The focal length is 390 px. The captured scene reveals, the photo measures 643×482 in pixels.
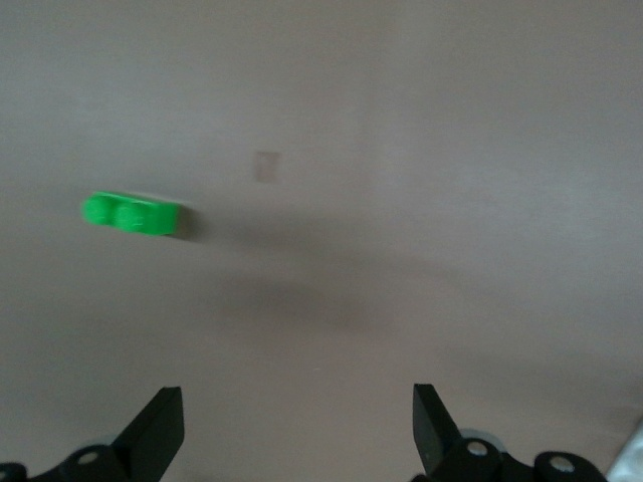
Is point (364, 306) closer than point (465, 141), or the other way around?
point (465, 141)

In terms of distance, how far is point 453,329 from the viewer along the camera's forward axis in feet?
1.164

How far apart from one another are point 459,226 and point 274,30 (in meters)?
0.245

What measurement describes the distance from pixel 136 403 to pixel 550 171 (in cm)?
46.9

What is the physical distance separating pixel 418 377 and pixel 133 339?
296 millimetres

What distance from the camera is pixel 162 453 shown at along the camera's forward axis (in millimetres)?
130

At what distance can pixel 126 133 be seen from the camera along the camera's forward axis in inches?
15.33

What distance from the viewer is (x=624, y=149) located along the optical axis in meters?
0.317

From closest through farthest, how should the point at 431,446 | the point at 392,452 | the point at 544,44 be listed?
the point at 431,446
the point at 544,44
the point at 392,452

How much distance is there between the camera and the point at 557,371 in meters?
0.343

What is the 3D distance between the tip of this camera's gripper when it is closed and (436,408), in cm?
6.0

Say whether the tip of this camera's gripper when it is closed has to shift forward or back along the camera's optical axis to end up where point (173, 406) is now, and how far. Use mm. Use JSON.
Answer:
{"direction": "back", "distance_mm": 24}

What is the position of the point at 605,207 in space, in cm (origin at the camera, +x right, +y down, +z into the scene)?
(23.6, -3.2, 32.4)

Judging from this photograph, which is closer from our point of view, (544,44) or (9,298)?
(544,44)

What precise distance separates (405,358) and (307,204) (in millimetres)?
171

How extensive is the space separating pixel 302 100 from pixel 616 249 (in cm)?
30.0

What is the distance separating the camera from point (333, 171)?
0.358 metres

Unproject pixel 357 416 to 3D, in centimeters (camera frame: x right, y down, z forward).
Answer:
(3.2, 16.7, 37.8)

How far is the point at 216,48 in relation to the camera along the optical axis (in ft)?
1.199

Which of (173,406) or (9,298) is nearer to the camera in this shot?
(173,406)

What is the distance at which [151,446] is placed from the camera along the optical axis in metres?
0.123

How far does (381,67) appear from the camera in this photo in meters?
0.342

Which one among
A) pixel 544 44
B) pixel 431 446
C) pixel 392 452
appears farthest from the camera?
pixel 392 452

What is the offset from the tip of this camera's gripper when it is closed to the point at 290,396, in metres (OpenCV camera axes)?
(-0.023, 0.088, 0.224)

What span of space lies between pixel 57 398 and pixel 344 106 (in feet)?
1.456

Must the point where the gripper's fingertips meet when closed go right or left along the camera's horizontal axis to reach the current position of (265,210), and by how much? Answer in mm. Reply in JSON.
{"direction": "left", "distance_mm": 46}

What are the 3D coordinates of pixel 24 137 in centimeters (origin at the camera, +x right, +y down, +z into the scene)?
(-31.8, -11.5, 40.9)
